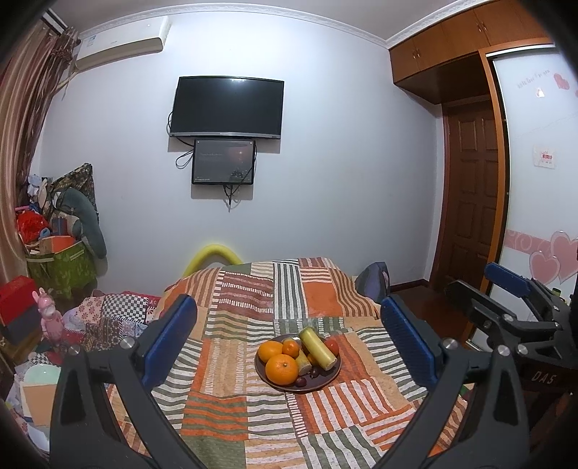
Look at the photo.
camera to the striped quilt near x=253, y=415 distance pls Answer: It's about 286 mm away.
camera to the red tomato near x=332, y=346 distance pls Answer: It's about 435 mm away.
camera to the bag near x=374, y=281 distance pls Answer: It's about 1556 mm away.
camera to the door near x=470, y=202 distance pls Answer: It's about 1521 mm away.
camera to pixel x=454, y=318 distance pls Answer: It's about 1411 mm away.
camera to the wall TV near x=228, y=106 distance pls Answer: It's about 1190 mm away.
